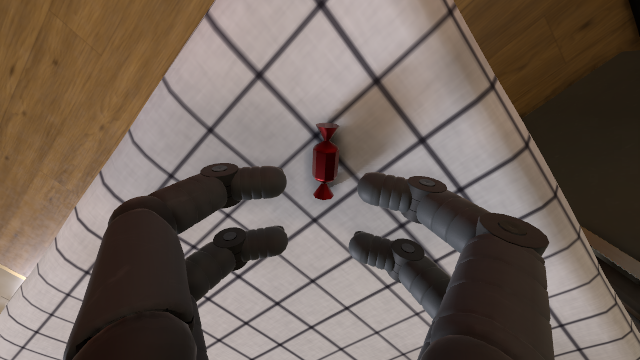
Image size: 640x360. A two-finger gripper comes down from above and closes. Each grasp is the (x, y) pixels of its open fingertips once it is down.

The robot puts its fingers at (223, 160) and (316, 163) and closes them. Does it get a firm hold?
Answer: No

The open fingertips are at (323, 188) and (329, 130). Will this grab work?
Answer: No

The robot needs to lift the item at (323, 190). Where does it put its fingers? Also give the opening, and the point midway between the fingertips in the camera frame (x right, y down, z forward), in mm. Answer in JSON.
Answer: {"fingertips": [[295, 160], [356, 161]], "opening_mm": 38, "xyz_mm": [4, -12, 143]}

